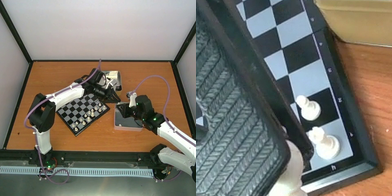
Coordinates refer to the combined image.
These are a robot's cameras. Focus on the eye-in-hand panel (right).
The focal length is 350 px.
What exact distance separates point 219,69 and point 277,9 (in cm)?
31.1

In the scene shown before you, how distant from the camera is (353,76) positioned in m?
0.299

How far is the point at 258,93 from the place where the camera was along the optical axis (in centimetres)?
6.6

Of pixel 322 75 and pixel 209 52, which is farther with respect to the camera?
pixel 322 75

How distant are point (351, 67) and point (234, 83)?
0.822 ft

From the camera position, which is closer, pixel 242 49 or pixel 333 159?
pixel 242 49

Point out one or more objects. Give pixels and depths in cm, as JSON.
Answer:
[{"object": "board", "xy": [300, 20], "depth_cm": 33.8}]

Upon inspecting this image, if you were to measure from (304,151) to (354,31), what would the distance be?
0.734 feet

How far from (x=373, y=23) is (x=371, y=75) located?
4.3 cm

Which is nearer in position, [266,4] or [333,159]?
[333,159]

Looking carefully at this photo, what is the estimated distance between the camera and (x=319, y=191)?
9.85 inches

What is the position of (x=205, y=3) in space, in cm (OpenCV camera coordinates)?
(-1.7, -1.8, 6.8)

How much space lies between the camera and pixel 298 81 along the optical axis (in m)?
0.303

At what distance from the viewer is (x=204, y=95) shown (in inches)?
2.47

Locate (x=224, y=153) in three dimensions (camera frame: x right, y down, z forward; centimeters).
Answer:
(-1.3, 1.0, 6.3)

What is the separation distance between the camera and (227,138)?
0.205 feet

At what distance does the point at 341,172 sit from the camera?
0.802ft

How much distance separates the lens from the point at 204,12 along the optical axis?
64 mm
